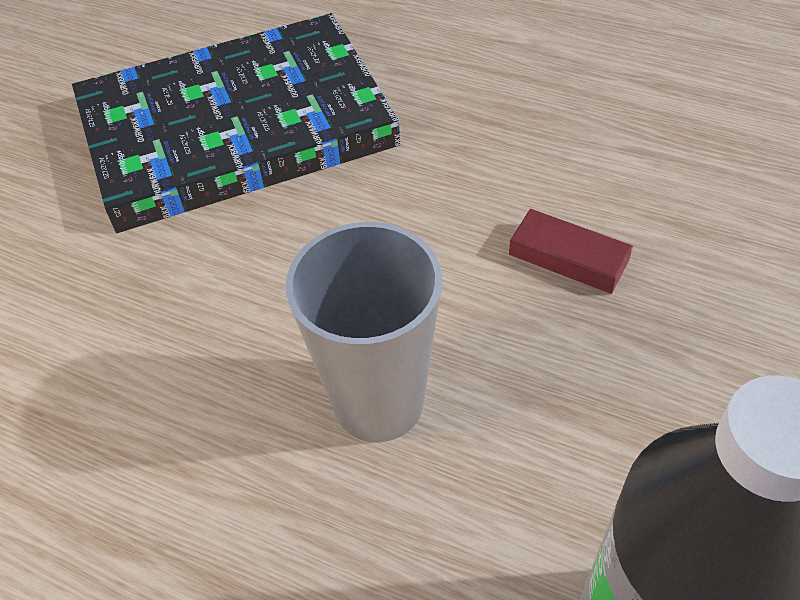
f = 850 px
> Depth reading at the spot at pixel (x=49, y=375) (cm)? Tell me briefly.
The spot at pixel (x=49, y=375) sits 46.5 centimetres from the camera.
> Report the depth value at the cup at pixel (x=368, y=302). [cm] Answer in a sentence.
The estimated depth of the cup at pixel (x=368, y=302) from the camera is 41.9 centimetres.
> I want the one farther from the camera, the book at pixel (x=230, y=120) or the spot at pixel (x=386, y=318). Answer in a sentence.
Of the book at pixel (x=230, y=120) and the spot at pixel (x=386, y=318), the one farther from the camera is the book at pixel (x=230, y=120).
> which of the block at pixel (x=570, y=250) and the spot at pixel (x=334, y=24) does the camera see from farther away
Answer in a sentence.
Of the block at pixel (x=570, y=250) and the spot at pixel (x=334, y=24), the one farther from the camera is the spot at pixel (x=334, y=24).
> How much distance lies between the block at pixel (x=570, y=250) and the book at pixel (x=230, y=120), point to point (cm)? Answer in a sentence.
The estimated distance from the book at pixel (x=230, y=120) to the block at pixel (x=570, y=250) is 23.6 centimetres.
